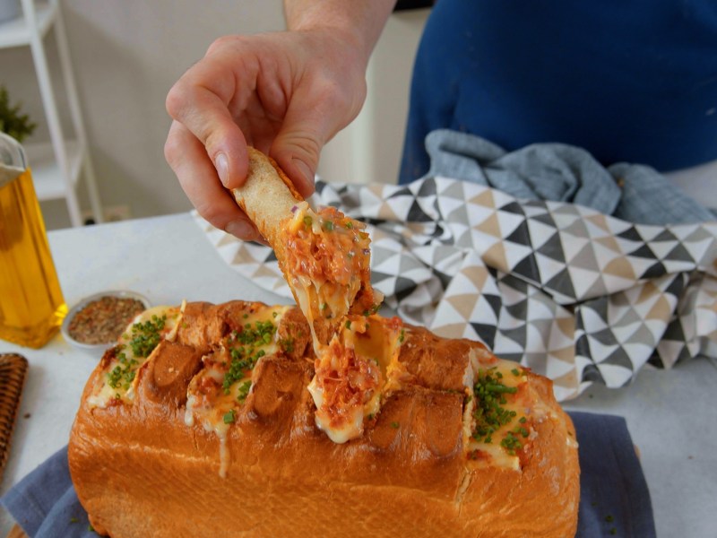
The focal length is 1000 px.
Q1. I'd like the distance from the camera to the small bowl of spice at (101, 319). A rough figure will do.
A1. 24in

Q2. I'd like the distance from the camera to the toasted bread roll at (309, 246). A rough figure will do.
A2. 17in

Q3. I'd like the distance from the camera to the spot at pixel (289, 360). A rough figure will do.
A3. 19in

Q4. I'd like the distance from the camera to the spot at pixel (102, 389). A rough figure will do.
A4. 19in

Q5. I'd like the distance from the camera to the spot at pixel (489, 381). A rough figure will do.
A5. 19in

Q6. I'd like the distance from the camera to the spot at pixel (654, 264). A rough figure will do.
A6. 24in

